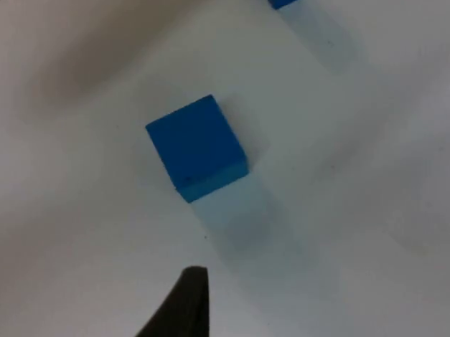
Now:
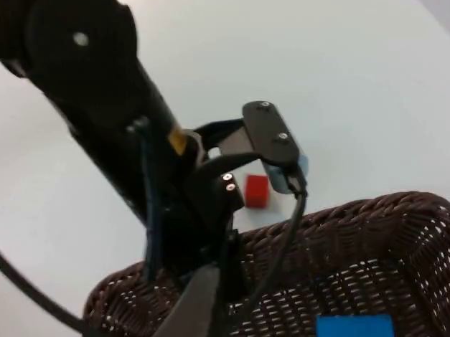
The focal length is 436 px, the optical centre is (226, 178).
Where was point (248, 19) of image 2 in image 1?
out of view
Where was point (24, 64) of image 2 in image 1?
moved
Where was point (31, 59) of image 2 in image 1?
moved
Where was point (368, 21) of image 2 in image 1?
out of view
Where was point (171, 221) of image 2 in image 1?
out of view
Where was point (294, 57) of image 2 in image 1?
out of view
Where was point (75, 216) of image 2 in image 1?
out of view
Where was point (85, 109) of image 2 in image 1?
moved
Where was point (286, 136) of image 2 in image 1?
out of view
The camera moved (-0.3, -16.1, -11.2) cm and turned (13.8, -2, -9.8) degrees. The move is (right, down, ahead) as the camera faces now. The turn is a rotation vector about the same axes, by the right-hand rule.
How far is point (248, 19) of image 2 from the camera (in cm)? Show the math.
In image 1: out of view, so can't triangulate
Estimated depth ≈ 66.6 cm
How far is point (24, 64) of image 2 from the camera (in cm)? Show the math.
In image 1: it moved, so can't triangulate
Estimated depth ≈ 19.5 cm
